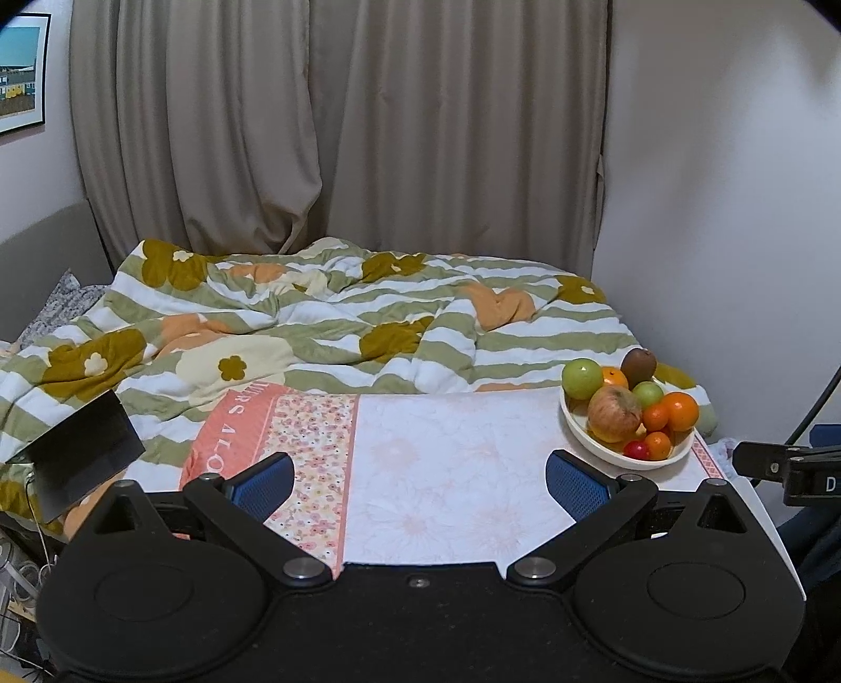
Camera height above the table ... 34.0 cm
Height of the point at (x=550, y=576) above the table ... 27.6 cm
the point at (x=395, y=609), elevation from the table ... 27.8 cm
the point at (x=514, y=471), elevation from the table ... 0.0 cm
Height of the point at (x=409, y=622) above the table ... 28.0 cm
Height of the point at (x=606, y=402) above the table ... 6.3 cm
